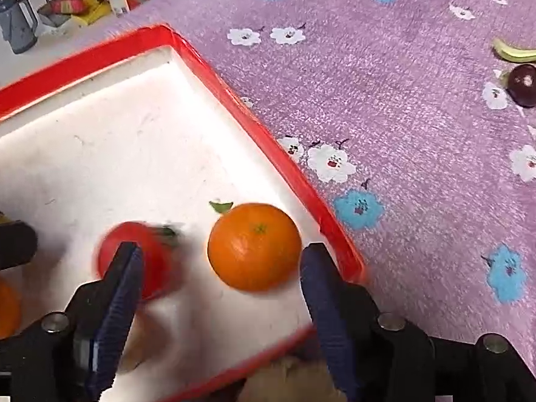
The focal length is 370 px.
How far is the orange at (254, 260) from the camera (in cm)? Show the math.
Physical span ≈ 3.4 cm
Edges: (254, 203), (254, 291)
Span in pixels = 291 - 203 = 88 px
Depth = focal length * physical span / span in pixels = 370 * 3.4 / 88 = 14.3 cm
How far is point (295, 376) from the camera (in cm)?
10.1
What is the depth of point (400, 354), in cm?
6.2
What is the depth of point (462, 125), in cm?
18.5
